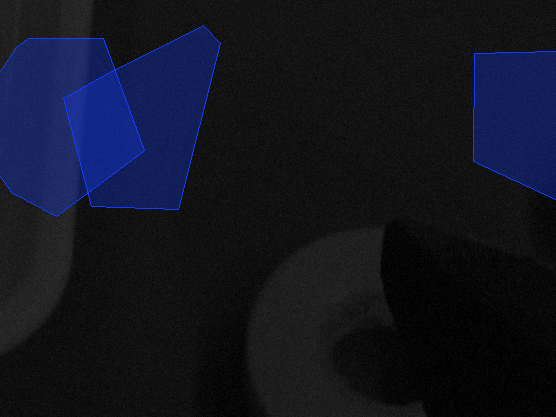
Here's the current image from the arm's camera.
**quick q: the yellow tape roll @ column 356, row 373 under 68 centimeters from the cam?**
Yep

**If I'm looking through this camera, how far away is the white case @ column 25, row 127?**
The distance from the camera to the white case @ column 25, row 127 comes out to 35.3 centimeters.

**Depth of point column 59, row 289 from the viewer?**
The distance from the camera to point column 59, row 289 comes out to 29.3 centimeters.

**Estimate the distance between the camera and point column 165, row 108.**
In this image, the depth of point column 165, row 108 is roughly 37.5 centimeters.

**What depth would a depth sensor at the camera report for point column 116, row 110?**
In camera coordinates, point column 116, row 110 has a depth of 37.3 centimeters.

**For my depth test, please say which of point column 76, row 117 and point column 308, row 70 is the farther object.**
Of point column 76, row 117 and point column 308, row 70, the more distant from the viewpoint is point column 308, row 70.

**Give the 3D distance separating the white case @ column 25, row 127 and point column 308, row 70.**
Going straight from the white case @ column 25, row 127 to point column 308, row 70 covers 9.4 centimeters.

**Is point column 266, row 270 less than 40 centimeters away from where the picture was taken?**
Yep

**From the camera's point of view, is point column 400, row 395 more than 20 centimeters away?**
Yep

